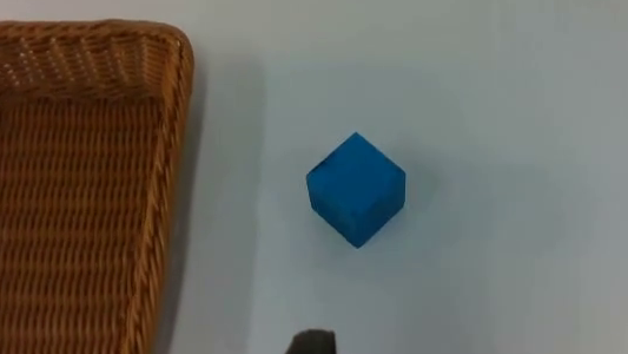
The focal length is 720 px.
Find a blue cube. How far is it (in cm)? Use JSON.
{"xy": [356, 188], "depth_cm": 48.1}
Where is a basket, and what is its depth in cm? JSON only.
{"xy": [154, 177], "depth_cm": 47.6}
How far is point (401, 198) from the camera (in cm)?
50.8
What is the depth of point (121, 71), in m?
0.557
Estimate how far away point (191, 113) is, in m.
0.574
